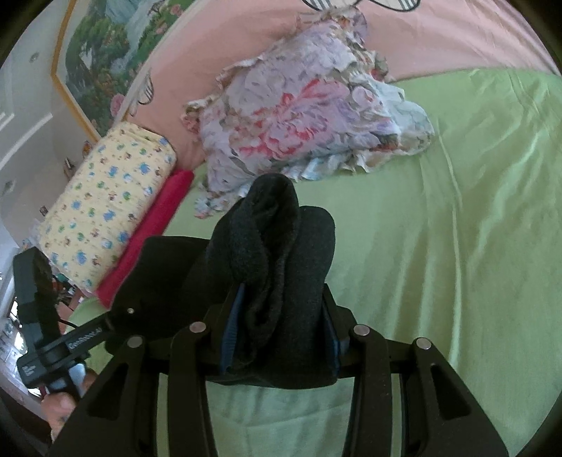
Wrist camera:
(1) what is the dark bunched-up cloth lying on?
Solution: a bed with a light green sheet
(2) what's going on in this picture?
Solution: a black gripper is reaching toward a crumpled piece of dark fabric on a pale green sheet, with patterned pillows behind it.
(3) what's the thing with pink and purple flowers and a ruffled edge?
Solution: it's a floral pillow.
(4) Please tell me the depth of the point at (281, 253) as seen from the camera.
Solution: 11.0 cm
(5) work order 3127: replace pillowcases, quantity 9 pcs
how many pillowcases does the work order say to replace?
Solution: it says to replace 9 pillowcases.
